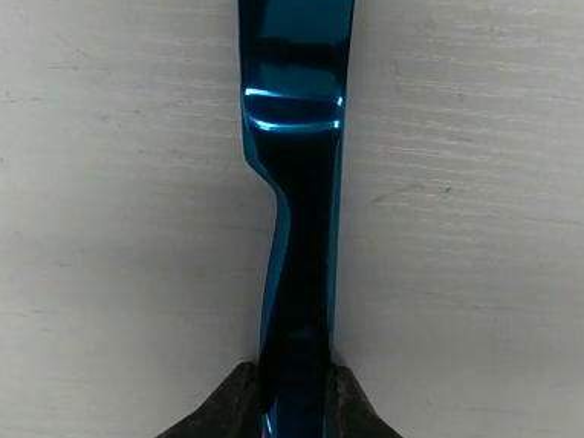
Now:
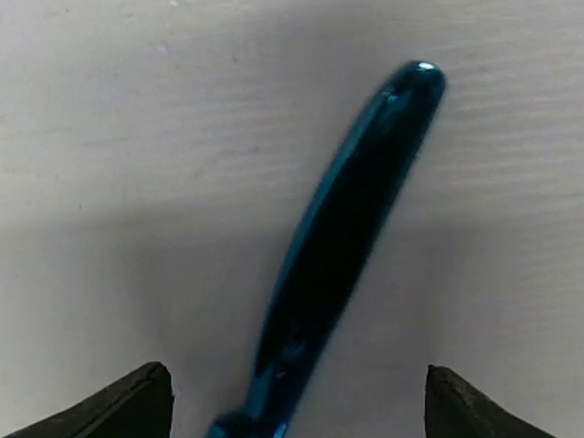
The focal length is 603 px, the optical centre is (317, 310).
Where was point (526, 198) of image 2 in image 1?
out of view
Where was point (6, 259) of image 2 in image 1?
[137, 240]
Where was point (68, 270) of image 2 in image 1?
[201, 264]
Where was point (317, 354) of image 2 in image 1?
moved
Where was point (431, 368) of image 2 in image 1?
on the gripper
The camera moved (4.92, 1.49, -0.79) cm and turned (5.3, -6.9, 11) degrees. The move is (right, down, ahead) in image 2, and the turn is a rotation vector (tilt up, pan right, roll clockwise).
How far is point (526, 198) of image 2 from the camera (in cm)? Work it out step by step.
In image 1: out of view, so can't triangulate
Estimated depth ≈ 13.0 cm
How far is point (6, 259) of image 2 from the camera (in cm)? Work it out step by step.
In image 1: (137, 240)
Lens distortion: small
Corrected for the turn = (137, 240) rotated by (-5.3, 6.9, -11) degrees = (210, 325)
Disparity in x = 210 - 6 = 204 px
Pixels from centre = 210 - 317 = -107 px
Depth = (focal length × move right - pixels from centre × move ahead) / disparity = (603 × 4.92 - (-107) × (-0.79)) / 204 = (2966.76 - 84.53) / 204 = 2882.23 / 204 = 14.1 cm
